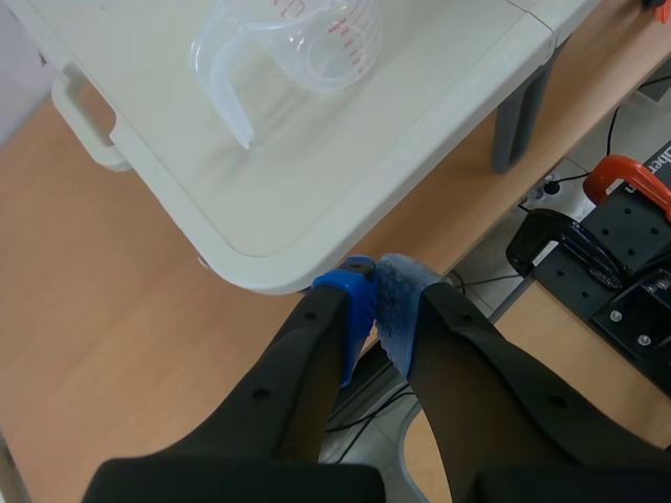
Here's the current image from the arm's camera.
1. Now find how far the point at (368, 101) is from the orange clamp at (619, 166). Use a full sentence.
As the crow flies, the orange clamp at (619, 166) to the point at (368, 101) is 0.285 metres.
2. In this picture, how far from the camera is the orange clamp at (619, 166)? Use a full sentence.
In camera coordinates, the orange clamp at (619, 166) has a depth of 0.407 metres.
3. At what distance from the camera does the point at (243, 290) appear? Use a full sentence.
From the lens, the point at (243, 290) is about 0.527 metres away.
4. What's the camera depth reading for the point at (220, 374)? Use a full sentence.
The point at (220, 374) is at a depth of 0.515 metres.
5. What's the depth of the point at (323, 331) in this frame? Use a full sentence.
Measured from the camera, the point at (323, 331) is 0.089 metres away.
6. Would you say the point at (648, 227) or the point at (5, 181) is farther from the camera? Use a full sentence.
Seen from the camera, of the point at (648, 227) and the point at (5, 181) the further one is the point at (5, 181).
